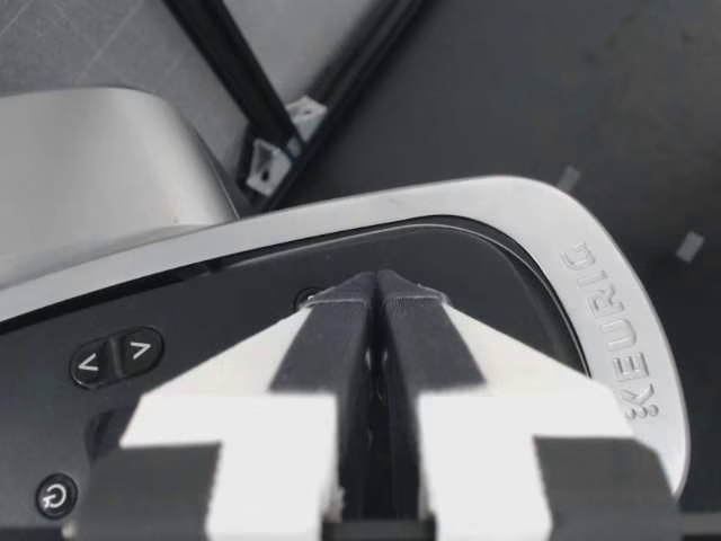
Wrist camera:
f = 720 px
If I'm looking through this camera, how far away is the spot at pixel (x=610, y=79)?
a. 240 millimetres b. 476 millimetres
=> b.
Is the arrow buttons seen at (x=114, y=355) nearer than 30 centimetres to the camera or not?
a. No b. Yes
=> b.
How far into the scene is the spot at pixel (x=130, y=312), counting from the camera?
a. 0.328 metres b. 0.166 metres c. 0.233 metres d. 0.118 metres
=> b.
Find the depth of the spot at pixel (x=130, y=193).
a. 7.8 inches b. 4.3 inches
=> a.
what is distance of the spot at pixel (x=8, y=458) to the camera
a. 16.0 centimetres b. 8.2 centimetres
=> a.
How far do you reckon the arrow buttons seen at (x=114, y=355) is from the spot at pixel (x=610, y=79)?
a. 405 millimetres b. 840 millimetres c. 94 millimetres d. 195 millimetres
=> a.
